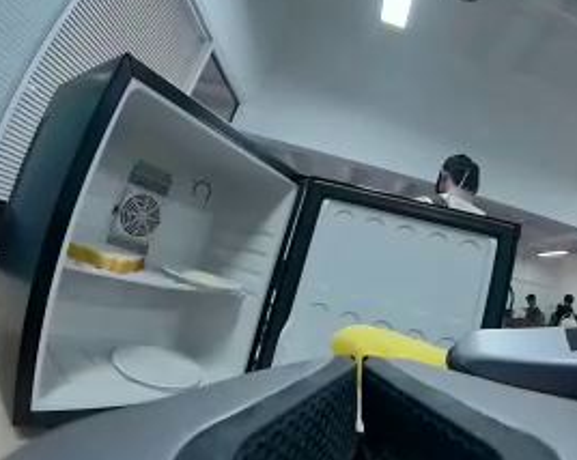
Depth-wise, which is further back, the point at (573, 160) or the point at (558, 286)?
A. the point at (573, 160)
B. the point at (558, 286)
B
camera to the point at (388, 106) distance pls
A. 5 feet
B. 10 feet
B
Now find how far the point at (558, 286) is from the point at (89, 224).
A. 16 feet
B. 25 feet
A
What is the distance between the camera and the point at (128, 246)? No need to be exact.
2 feet
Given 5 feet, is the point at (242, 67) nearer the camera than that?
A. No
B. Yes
A
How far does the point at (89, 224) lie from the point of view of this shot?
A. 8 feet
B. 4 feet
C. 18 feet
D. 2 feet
D
